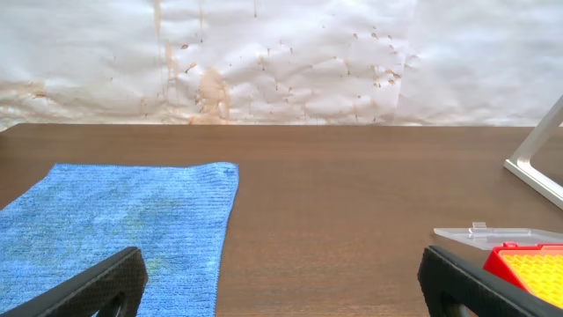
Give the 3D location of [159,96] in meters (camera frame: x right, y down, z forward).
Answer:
(-0.237, -0.130, 0.585)

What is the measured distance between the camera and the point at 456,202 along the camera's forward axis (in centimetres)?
39.5

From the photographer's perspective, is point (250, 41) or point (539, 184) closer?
point (539, 184)

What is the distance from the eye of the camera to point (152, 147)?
51.9 cm

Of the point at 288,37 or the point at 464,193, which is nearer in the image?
the point at 464,193

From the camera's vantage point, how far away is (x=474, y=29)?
21.25 inches

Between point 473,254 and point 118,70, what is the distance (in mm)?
651

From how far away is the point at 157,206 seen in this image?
1.235 ft

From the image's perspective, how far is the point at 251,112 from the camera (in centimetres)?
60.4

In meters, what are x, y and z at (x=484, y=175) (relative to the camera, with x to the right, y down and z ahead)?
(0.335, 0.026, 0.453)

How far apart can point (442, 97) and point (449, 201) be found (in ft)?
0.97

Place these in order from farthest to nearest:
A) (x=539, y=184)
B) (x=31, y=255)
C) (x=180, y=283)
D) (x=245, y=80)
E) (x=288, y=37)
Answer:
(x=245, y=80) > (x=288, y=37) > (x=539, y=184) > (x=31, y=255) > (x=180, y=283)

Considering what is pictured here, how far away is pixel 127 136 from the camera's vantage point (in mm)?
558

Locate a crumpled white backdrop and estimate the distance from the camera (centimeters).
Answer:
(281, 61), 55.8 centimeters

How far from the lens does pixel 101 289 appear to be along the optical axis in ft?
0.26

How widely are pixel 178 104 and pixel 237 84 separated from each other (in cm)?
13.3

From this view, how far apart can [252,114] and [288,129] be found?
0.279ft

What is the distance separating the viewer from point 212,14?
51.9cm
